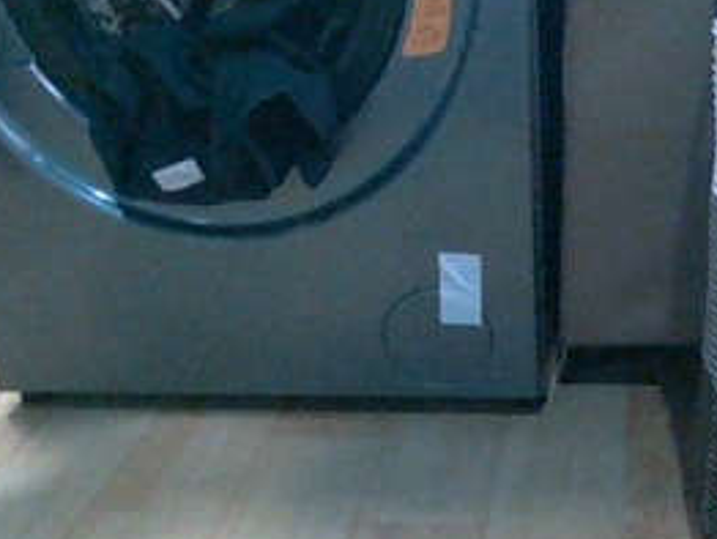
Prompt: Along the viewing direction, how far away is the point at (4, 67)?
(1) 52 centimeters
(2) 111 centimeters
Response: 2

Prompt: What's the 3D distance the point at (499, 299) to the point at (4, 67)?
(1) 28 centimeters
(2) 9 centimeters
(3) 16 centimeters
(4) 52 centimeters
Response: 4

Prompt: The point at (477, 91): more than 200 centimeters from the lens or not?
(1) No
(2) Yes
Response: 1

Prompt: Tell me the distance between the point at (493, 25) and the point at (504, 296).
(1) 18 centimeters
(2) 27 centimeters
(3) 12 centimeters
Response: 2

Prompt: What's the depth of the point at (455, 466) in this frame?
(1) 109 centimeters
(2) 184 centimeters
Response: 1

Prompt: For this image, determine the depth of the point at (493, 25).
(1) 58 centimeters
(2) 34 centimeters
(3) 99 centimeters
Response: 3

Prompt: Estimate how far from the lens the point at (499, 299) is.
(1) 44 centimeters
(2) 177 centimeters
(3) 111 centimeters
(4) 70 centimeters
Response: 3

